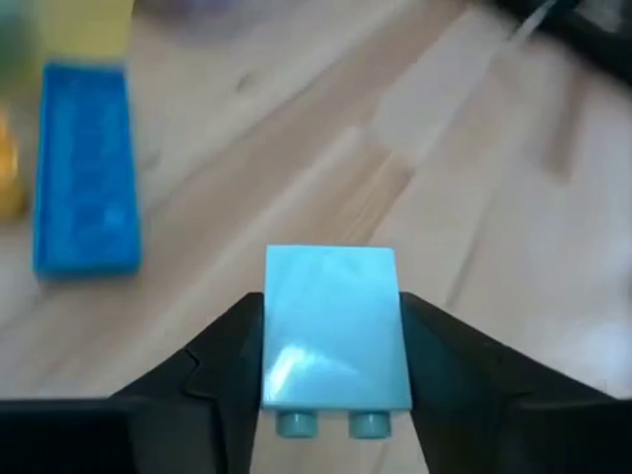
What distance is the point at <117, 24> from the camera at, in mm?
about 201 mm
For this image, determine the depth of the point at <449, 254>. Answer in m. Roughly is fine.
about 0.21 m
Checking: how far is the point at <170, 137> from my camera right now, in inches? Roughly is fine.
about 7 in
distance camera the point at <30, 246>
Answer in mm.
about 142 mm
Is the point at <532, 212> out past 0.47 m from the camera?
nope
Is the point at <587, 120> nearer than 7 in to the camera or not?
nope
